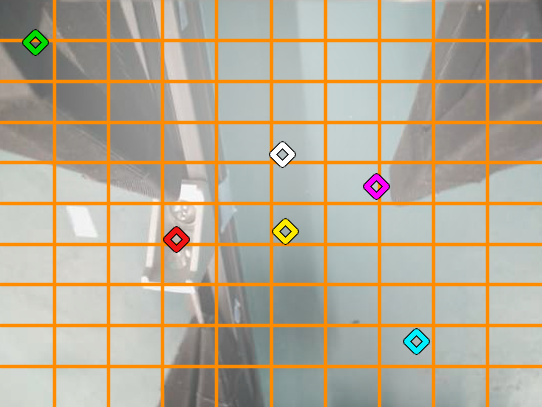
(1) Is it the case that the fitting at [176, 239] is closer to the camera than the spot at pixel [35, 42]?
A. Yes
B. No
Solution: B
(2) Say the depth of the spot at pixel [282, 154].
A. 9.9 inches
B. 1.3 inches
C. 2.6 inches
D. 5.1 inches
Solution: A
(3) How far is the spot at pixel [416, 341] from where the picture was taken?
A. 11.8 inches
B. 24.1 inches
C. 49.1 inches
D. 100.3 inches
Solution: A
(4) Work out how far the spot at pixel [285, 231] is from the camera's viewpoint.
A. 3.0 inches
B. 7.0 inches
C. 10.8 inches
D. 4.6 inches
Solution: C
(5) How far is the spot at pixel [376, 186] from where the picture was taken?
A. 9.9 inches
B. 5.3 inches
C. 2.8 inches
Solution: A
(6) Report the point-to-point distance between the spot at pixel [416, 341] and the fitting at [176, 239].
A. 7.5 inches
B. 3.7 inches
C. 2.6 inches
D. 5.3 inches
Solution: D
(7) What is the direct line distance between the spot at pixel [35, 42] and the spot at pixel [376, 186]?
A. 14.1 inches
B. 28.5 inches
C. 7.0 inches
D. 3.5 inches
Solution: C
